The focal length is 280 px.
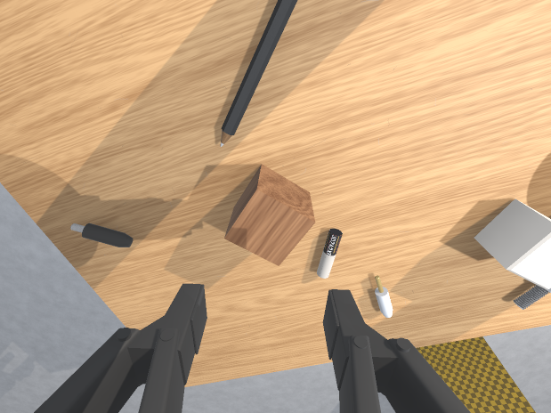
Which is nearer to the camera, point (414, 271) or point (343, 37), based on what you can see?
point (343, 37)

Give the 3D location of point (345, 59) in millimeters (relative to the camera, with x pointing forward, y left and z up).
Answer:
(164, -41, 87)

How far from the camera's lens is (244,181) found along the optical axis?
204 millimetres

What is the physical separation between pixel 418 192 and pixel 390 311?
0.113 m

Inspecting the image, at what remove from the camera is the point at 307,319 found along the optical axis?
0.900 feet

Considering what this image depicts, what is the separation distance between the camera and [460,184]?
202 mm

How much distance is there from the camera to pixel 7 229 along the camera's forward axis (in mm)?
1201

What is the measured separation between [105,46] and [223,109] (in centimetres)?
7.6

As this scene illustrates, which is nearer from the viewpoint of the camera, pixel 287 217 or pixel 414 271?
pixel 287 217

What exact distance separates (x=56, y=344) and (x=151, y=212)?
1946 mm

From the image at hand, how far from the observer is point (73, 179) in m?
0.206

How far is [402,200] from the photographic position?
209 millimetres

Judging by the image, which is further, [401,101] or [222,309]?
[222,309]

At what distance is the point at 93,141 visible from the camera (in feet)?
0.630

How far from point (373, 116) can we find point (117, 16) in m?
0.161

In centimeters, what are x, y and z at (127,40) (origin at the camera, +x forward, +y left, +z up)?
(16.2, 8.6, 9.7)

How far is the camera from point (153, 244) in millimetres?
234
